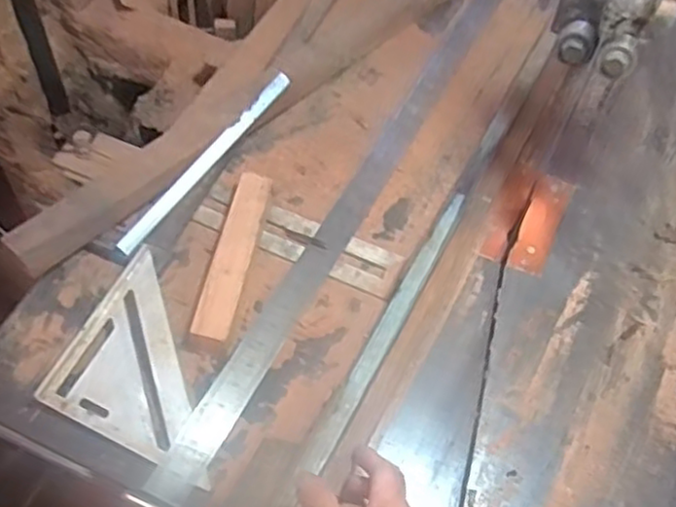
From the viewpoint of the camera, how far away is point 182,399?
2.128 ft

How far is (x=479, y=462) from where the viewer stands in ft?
2.091

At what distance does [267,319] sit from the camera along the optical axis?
71.4cm

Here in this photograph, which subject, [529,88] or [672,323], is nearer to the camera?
[672,323]

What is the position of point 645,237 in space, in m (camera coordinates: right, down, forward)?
(0.350, -0.016, 0.812)

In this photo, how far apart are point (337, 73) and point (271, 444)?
1.694 feet

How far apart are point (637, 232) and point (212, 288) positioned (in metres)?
0.487

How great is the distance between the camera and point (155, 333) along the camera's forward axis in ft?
2.221

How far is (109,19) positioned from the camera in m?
1.085

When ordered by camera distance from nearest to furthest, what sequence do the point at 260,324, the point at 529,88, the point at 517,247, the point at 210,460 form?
the point at 210,460, the point at 260,324, the point at 517,247, the point at 529,88

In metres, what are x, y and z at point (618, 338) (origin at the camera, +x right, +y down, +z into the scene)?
(0.291, 0.089, 0.730)

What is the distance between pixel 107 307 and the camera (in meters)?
0.686

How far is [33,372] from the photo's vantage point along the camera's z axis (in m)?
0.671

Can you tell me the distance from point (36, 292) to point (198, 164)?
0.730 feet

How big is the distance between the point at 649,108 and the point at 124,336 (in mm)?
717

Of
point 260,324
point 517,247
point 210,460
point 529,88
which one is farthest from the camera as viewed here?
point 529,88

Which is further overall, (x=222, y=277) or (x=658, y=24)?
(x=222, y=277)

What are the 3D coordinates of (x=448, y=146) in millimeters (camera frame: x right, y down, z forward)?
(136, -129, 882)

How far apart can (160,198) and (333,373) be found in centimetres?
27.2

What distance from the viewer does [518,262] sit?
2.562 feet

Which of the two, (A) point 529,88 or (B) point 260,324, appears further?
(A) point 529,88

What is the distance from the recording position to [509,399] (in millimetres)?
680

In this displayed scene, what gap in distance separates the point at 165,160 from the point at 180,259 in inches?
4.36
